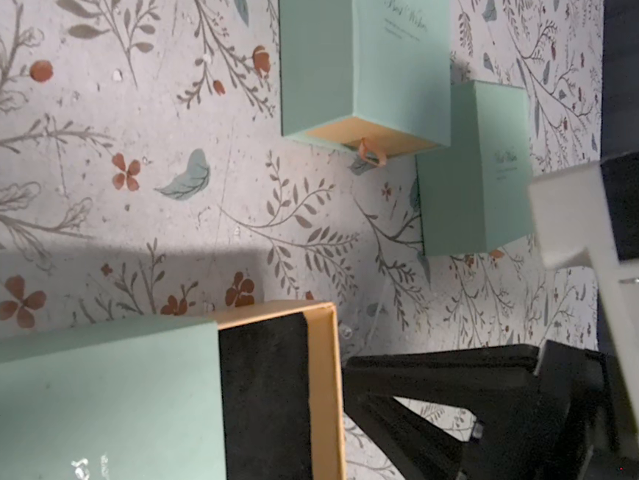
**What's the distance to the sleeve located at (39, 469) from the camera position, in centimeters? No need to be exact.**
8 centimeters.

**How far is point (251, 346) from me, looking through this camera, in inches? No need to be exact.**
7 inches.

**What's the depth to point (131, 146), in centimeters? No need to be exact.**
16 centimeters.

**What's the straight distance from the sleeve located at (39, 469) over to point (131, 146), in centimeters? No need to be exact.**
10 centimeters.

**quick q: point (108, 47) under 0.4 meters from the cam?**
Yep.

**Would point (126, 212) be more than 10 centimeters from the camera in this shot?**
Yep.

